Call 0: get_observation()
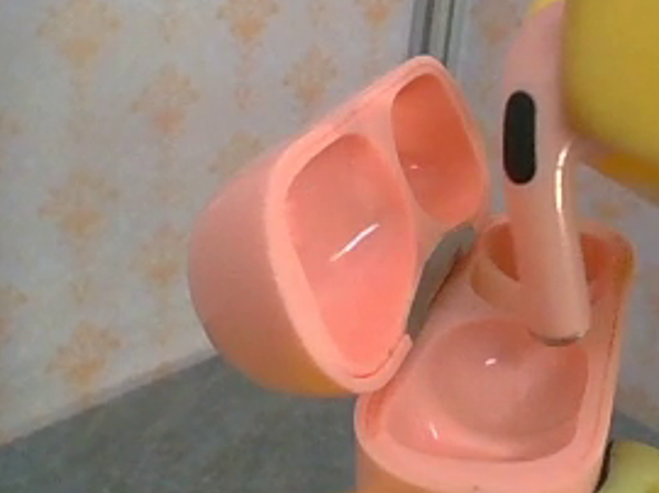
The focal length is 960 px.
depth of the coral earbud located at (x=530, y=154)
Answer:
That's 8.3 centimeters.
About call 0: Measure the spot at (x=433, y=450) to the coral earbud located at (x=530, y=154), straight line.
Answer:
Around 2.7 centimeters, point to point.
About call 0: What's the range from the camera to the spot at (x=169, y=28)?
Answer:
69.4 centimeters, roughly.
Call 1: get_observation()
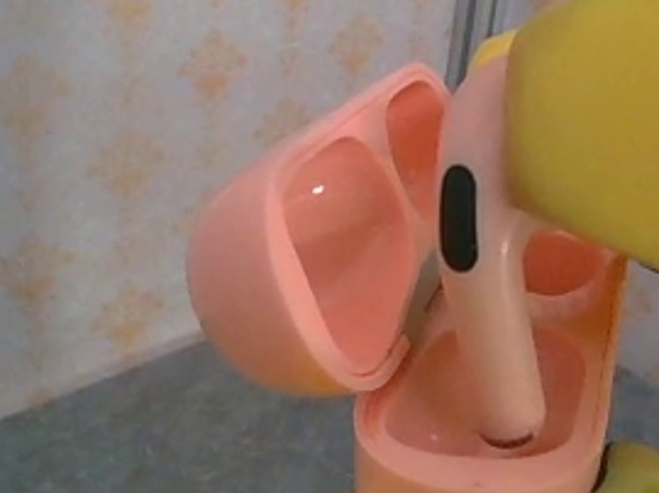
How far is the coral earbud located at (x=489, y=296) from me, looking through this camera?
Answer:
It's 7.5 centimeters away.
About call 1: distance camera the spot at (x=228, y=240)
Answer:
It's about 7.8 centimeters away.
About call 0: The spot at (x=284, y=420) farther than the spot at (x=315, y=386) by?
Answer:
Approximately 67.5 centimeters.
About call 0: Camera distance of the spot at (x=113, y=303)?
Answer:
The camera is 75.4 centimeters from the spot at (x=113, y=303).
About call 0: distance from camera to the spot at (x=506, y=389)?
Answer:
8.8 centimeters.
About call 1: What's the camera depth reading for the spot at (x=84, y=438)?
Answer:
Depth: 68.2 centimeters.
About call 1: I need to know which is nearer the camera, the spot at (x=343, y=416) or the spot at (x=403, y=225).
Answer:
The spot at (x=403, y=225) is closer to the camera.
